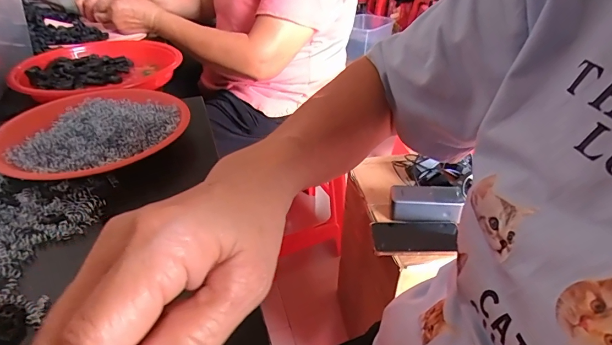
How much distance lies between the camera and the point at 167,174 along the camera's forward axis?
0.385 meters

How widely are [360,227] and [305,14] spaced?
1.471ft

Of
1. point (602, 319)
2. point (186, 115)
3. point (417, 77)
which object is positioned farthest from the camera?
point (186, 115)

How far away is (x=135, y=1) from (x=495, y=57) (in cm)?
77.9

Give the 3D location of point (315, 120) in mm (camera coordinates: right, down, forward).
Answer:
(7, -40, 283)

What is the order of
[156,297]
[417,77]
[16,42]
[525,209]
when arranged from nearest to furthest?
[156,297]
[525,209]
[417,77]
[16,42]

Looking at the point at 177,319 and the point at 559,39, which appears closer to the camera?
the point at 177,319

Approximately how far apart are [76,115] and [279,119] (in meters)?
0.507

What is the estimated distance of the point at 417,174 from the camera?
0.787m

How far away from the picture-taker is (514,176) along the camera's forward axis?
217 millimetres

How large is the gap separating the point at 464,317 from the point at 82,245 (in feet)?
0.997

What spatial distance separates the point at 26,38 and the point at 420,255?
86.9 centimetres

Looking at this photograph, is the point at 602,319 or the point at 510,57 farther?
the point at 510,57

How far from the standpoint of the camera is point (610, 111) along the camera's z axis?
182 mm

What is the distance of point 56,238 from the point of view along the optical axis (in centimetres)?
30.3

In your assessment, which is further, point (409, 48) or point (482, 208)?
point (409, 48)

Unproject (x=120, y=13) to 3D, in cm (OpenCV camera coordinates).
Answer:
(-38.7, -33.1, 77.4)

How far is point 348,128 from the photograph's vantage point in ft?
0.962

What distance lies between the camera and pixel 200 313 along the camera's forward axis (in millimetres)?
142

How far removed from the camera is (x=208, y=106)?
2.812 ft

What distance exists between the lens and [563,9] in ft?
0.653

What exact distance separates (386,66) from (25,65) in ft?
1.948

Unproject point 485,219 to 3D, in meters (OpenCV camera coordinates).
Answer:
(0.107, 0.028, 0.221)
